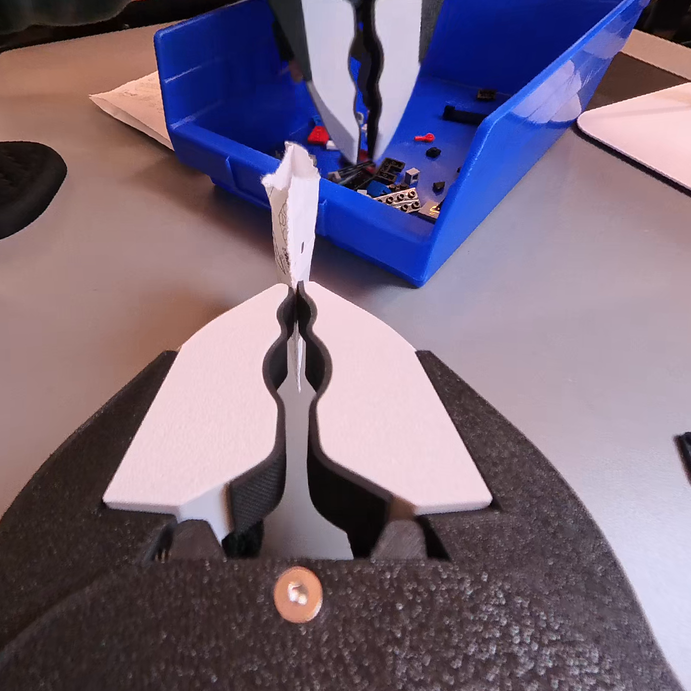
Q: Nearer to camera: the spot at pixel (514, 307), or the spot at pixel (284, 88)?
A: The spot at pixel (514, 307)
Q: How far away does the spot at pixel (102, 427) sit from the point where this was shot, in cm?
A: Around 7 cm
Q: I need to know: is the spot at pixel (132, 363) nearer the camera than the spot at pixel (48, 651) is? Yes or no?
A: No
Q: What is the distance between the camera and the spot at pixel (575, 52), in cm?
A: Around 19 cm
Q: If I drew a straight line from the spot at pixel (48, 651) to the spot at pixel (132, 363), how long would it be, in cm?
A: Around 18 cm
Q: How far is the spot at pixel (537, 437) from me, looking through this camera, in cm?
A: Around 19 cm
